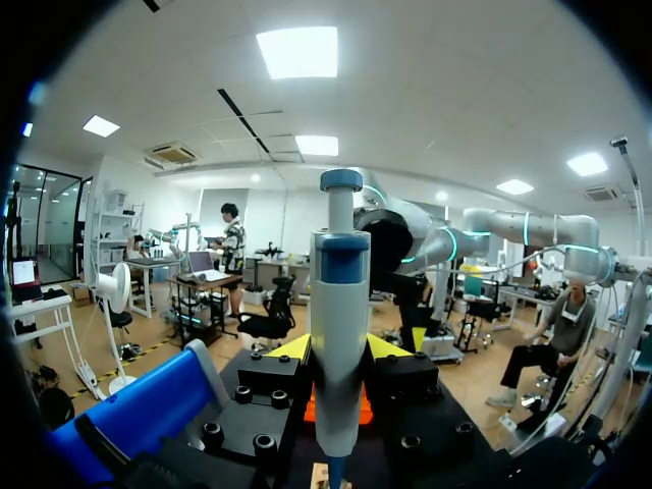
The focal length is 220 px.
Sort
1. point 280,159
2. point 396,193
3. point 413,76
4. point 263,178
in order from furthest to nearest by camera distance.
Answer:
point 396,193, point 263,178, point 280,159, point 413,76

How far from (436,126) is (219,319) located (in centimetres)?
353.6

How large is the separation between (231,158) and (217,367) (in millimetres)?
3449

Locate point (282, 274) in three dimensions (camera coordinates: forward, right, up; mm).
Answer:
(4271, -1087, -394)

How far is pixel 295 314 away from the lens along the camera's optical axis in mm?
3516

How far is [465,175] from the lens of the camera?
3.25 meters

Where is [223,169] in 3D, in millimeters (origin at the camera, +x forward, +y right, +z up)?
(3590, -2214, 1677)

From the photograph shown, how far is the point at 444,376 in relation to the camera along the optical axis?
1.70 m

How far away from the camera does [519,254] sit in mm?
3834

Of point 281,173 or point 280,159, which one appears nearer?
point 280,159

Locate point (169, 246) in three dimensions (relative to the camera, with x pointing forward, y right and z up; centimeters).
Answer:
(203.9, -201.2, 10.9)

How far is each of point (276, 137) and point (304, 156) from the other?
0.81 m

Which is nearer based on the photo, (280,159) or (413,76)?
(413,76)

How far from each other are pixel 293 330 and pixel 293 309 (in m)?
1.02

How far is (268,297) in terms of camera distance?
11.984ft

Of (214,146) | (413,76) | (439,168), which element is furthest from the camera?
(439,168)

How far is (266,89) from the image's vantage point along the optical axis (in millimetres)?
1561

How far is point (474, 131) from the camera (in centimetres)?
185.0

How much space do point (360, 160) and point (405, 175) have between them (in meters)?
0.92

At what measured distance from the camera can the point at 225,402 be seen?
0.668 ft

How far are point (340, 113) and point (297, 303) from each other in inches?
134.52

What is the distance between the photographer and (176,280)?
5.112 feet

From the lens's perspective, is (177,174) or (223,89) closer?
(223,89)
